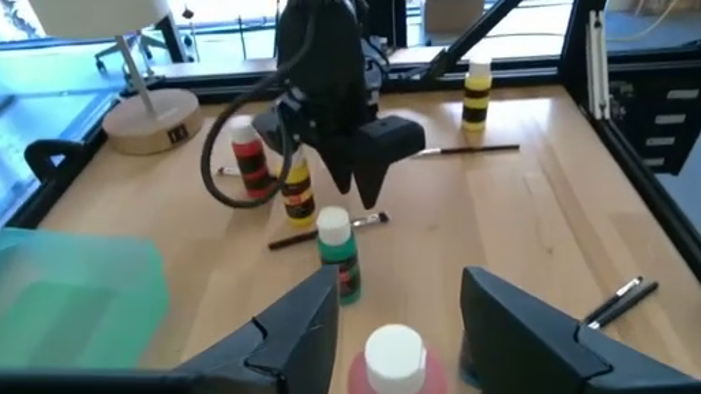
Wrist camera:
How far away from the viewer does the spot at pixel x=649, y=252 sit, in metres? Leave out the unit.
0.427

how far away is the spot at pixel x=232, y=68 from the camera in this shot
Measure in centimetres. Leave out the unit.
80.1

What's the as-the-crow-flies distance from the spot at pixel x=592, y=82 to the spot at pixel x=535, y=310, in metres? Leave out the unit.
0.653

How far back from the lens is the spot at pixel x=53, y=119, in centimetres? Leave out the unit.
257.9

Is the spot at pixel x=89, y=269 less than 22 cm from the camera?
no

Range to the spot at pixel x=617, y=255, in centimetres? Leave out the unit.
42.9

